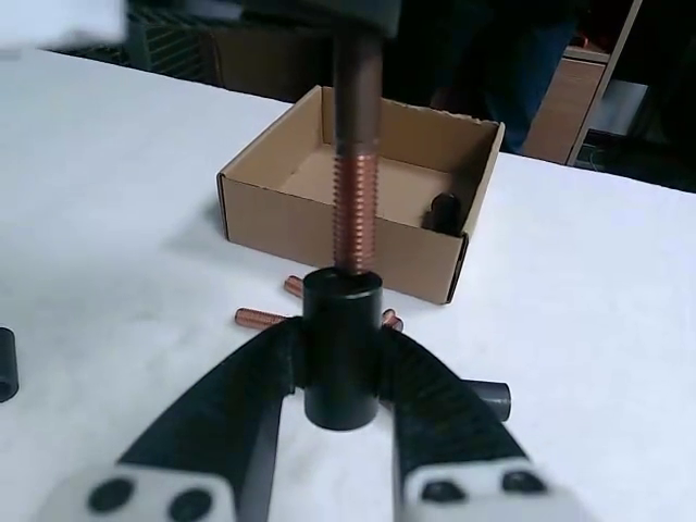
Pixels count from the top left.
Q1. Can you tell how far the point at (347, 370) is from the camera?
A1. About 12.2 cm

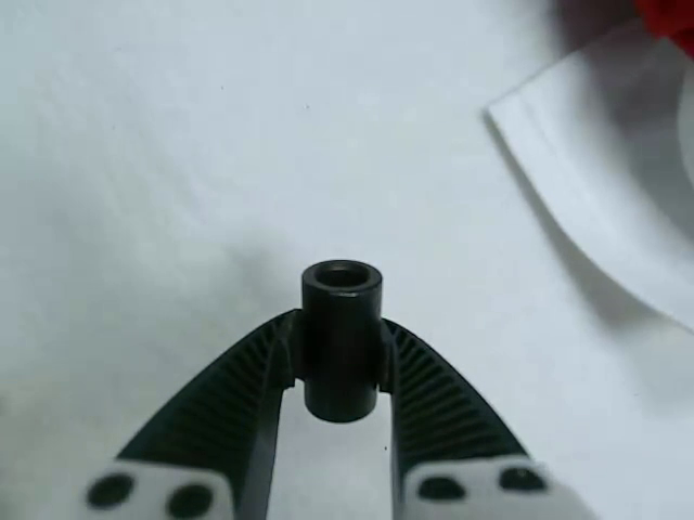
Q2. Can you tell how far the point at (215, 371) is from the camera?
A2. About 10.5 cm

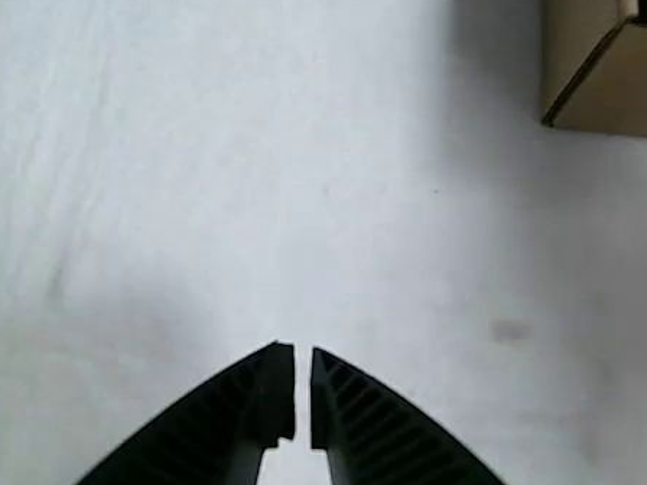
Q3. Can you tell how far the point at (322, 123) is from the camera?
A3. About 19.7 cm

